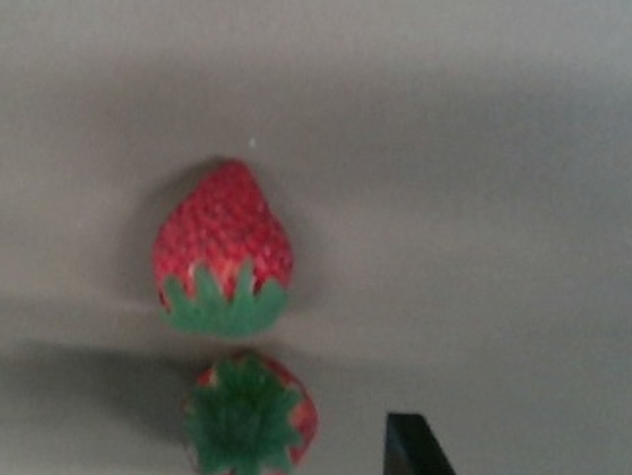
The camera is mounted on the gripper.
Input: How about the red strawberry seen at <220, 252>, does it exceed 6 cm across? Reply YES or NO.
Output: NO
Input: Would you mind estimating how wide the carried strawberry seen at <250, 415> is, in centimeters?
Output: 3.1
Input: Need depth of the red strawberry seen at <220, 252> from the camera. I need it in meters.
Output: 0.164
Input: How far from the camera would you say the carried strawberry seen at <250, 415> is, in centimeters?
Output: 17.4
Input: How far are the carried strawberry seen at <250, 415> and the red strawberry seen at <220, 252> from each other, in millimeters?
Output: 41
